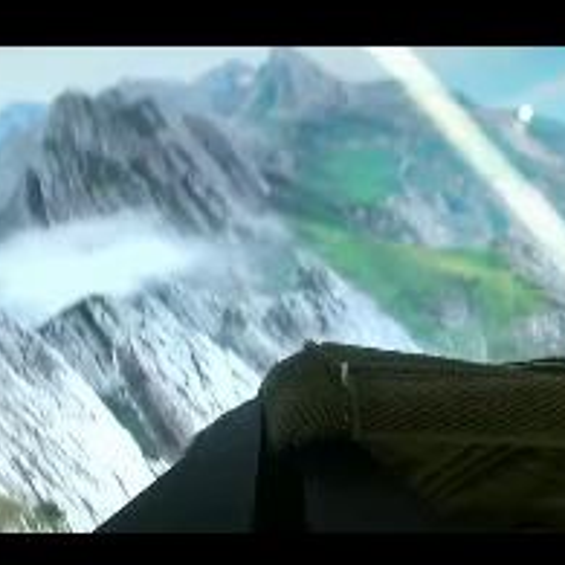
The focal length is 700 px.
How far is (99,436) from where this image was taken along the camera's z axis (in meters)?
0.628

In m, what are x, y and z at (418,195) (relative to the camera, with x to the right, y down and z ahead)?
(0.150, -0.096, 0.776)

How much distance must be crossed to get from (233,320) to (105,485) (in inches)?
7.77

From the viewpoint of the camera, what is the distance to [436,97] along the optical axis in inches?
33.48

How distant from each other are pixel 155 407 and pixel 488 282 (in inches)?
14.12

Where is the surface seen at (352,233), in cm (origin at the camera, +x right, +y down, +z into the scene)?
(7.4, -5.3, 74.8)

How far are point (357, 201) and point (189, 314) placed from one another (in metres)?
0.226

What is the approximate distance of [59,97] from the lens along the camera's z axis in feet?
2.732

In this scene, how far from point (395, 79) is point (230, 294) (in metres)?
0.359

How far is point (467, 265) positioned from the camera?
73.3 centimetres

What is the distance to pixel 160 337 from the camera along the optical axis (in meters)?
0.679

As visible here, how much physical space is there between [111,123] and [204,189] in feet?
0.488

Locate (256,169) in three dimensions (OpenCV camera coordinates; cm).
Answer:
(-2.9, -12.7, 78.7)

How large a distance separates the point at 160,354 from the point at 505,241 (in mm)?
380

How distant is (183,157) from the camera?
0.792 metres

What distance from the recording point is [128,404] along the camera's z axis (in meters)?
0.644

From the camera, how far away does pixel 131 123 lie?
2.677ft

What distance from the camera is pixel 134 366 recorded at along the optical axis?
663 millimetres
